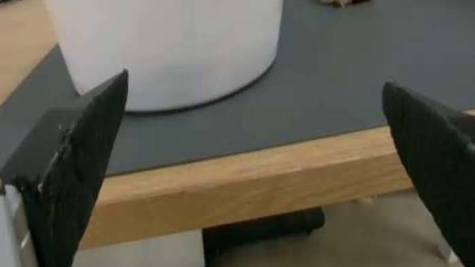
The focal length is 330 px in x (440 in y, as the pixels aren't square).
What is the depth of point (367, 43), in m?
0.318
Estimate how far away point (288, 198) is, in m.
0.201
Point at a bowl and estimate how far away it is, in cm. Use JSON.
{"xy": [168, 9], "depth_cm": 20.8}
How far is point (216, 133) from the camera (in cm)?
22.5
